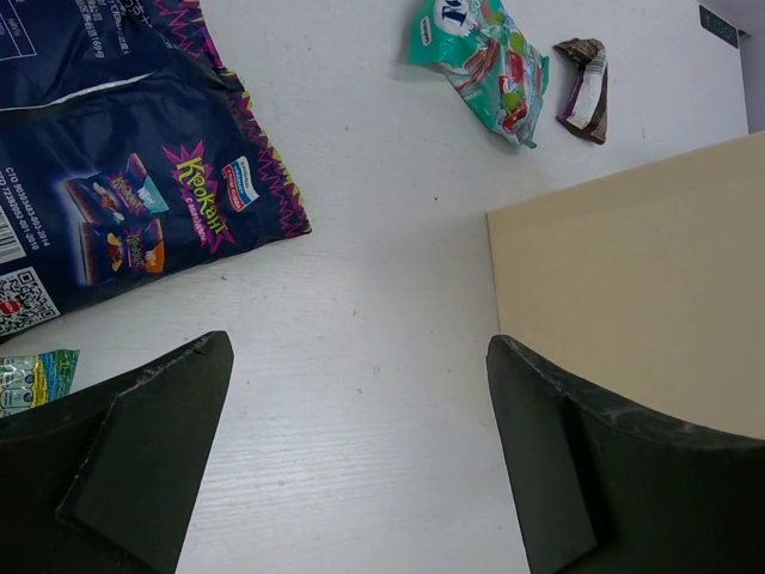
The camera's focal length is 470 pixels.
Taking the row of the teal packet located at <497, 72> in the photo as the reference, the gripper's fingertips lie below it.
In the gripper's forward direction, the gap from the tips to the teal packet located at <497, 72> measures 30.1 cm.
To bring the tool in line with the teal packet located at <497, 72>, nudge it right.
